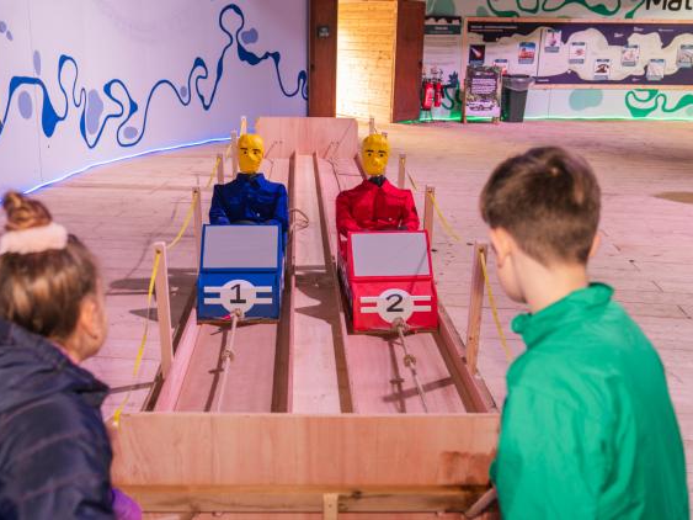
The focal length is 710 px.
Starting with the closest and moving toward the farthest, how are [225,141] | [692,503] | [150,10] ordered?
[692,503], [150,10], [225,141]

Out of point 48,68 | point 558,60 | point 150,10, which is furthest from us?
point 558,60

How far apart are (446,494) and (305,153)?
689 centimetres

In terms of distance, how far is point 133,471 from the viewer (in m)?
2.27

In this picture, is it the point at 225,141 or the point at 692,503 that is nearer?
the point at 692,503

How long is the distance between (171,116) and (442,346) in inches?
312

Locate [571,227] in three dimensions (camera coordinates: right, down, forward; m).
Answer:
(0.43, -0.06, 1.38)

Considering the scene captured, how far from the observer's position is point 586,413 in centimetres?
123

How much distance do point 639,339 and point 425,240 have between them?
2.71 meters

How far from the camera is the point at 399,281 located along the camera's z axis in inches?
155

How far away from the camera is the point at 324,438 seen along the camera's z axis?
228 centimetres

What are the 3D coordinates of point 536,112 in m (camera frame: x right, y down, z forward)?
(3.98, -3.10, 15.04)

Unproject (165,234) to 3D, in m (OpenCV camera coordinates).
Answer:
(-1.59, -0.22, 6.15)

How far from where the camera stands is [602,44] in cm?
1473

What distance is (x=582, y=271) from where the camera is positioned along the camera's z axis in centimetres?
140

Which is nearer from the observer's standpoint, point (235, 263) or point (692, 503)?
point (692, 503)

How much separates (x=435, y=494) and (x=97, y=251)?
3.99 meters

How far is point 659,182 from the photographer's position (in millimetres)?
8980

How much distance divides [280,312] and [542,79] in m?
12.3

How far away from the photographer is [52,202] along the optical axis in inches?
281

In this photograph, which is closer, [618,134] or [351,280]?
[351,280]

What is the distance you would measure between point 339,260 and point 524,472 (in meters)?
3.47

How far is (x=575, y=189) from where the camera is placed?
139 centimetres
